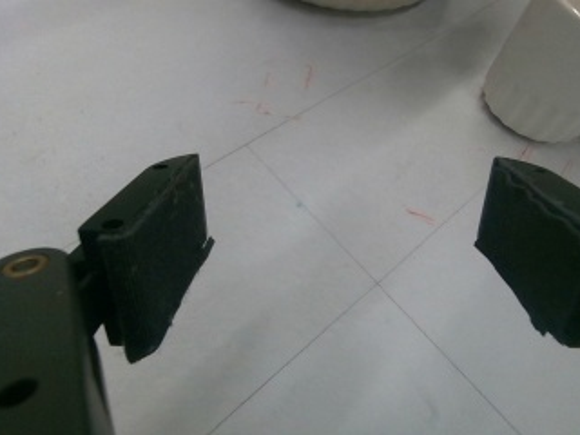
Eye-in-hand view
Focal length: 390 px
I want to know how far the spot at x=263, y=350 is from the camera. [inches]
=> 5.9
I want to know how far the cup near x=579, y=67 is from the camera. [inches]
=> 6.5
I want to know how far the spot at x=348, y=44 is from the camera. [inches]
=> 9.5
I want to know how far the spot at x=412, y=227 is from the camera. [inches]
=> 7.1
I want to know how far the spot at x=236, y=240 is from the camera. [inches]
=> 6.8
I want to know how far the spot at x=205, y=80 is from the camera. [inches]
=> 8.5
